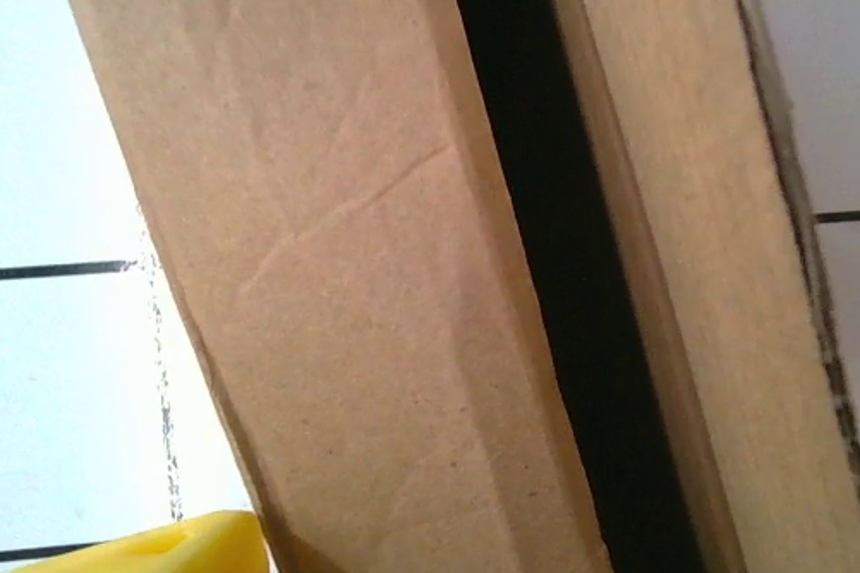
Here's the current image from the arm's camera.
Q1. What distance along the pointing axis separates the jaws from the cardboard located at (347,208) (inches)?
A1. Close to 0.3 in.

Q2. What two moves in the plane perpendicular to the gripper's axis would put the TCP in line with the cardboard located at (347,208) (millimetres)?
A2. It's 24 mm left and 46 mm up in the gripper's frame.

